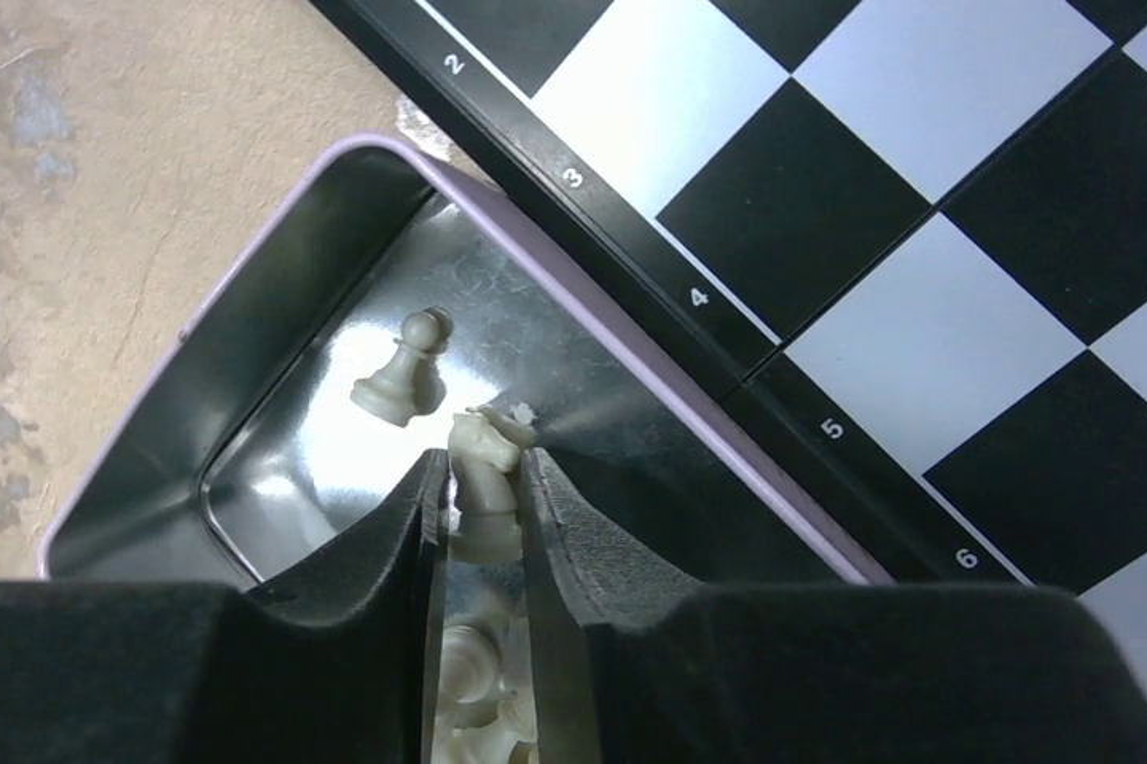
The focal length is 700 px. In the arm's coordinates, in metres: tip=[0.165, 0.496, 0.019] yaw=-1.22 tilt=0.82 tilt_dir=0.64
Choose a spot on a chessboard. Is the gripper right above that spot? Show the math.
Chessboard: at (838, 175)
Spot straight below the gripper: (484, 463)
Offset right in the image ≈ 0.065 m
Offset up in the image ≈ 0.056 m
Image right, in the arm's axes = (cos(yaw), sin(yaw)) = (cos(-1.22), sin(-1.22)) = (0.344, -0.939)
Image up, in the arm's axes = (-sin(yaw), cos(yaw)) = (0.939, 0.344)
Move = offset right · image right + offset up · image up = 0.065 · (0.344, -0.939) + 0.056 · (0.939, 0.344) = (0.075, -0.042) m
Goal = tip + move = (0.165, 0.496) + (0.075, -0.042) = (0.240, 0.454) m
Distance to move = √(0.075² + (-0.042)²) = 0.086 m
Lined up (within 0.02 m)? 0.086 ≥ 0.02, so no
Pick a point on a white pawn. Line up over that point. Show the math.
White pawn: at (383, 393)
Spot straight below the gripper: (484, 463)
Offset right in the image ≈ -0.023 m
Offset up in the image ≈ 0.015 m
Image right, in the arm's axes = (cos(yaw), sin(yaw)) = (cos(-1.22), sin(-1.22)) = (0.344, -0.939)
Image up, in the arm's axes = (-sin(yaw), cos(yaw)) = (0.939, 0.344)
Move = offset right · image right + offset up · image up = -0.023 · (0.344, -0.939) + 0.015 · (0.939, 0.344) = (0.006, 0.027) m
Goal = tip + move = (0.165, 0.496) + (0.006, 0.027) = (0.171, 0.523) m
Distance to move = √(0.006² + 0.027²) = 0.028 m
Lined up before moving (within 0.02 m)? 0.028 ≥ 0.02, so no
